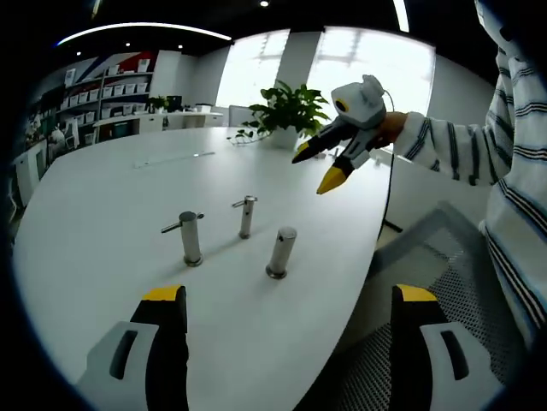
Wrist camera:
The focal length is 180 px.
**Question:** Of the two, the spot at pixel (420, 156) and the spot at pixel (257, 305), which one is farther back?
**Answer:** The spot at pixel (420, 156)

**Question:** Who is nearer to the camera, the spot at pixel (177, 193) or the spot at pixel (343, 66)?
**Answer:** The spot at pixel (177, 193)

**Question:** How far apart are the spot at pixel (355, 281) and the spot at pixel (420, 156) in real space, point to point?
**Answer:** Around 8.8in

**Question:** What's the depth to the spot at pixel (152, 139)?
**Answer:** Around 25.0in

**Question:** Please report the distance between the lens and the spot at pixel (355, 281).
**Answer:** Around 9.0in

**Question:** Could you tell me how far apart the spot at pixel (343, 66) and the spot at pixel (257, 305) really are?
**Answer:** Around 113.8in

